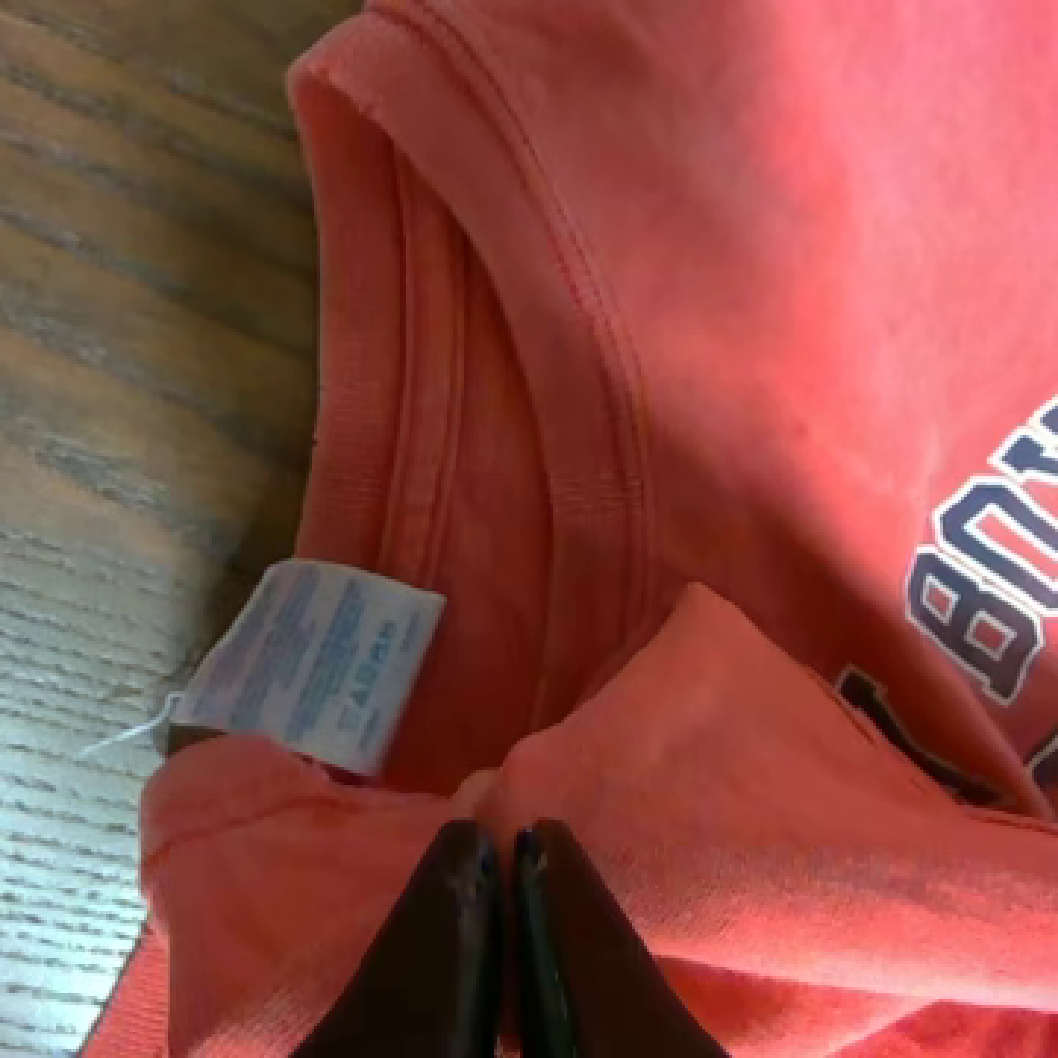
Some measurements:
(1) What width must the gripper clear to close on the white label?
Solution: roughly 30 mm
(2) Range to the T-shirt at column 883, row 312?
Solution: roughly 174 mm
